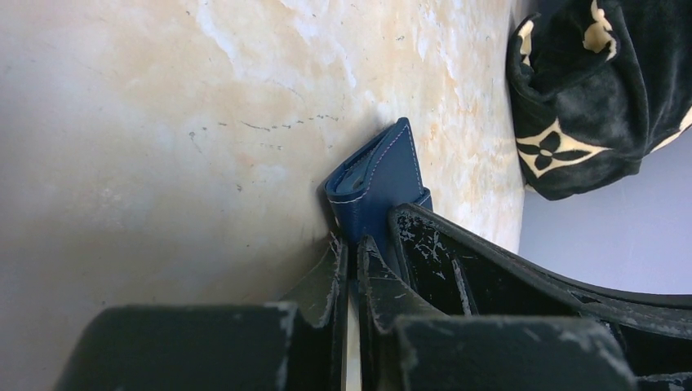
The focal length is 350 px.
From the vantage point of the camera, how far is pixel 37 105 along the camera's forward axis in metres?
0.065

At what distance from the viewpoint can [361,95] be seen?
0.161 m

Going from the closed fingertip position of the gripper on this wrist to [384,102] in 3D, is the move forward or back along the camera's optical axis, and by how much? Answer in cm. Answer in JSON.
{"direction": "forward", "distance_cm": 3.2}

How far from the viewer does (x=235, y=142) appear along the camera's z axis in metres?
0.104

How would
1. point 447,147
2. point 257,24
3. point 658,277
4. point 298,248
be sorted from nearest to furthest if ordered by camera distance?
point 257,24
point 298,248
point 447,147
point 658,277

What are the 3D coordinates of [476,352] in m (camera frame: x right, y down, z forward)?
(0.014, 0.017, 0.039)

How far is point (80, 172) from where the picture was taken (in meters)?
0.072

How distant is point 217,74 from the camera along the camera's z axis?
9.7 centimetres

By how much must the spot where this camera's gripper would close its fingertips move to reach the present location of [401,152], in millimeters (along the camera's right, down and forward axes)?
(23, -39, 15)

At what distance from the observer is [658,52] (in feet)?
1.480

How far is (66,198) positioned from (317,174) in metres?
0.082

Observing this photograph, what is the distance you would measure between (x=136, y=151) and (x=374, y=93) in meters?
0.115

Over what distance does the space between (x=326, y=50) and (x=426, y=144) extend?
114 millimetres

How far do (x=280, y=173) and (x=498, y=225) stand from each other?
1.360 ft

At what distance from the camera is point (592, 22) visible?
45.4cm

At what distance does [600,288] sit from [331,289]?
105 millimetres

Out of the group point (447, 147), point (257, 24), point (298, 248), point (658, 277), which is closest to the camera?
point (257, 24)

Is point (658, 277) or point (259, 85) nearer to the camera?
point (259, 85)

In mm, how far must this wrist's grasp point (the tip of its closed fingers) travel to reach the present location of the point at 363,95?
67

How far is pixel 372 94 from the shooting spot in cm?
16.9

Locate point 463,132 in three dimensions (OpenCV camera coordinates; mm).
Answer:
(97, -55, 305)

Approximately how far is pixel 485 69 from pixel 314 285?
0.342m

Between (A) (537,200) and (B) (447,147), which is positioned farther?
(A) (537,200)

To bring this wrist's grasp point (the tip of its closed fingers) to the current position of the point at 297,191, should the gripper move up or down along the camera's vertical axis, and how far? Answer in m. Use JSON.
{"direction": "up", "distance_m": 0.021}

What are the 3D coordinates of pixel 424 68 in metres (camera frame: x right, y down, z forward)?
(0.046, -0.080, 0.222)

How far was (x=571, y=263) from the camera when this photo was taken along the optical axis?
670 millimetres
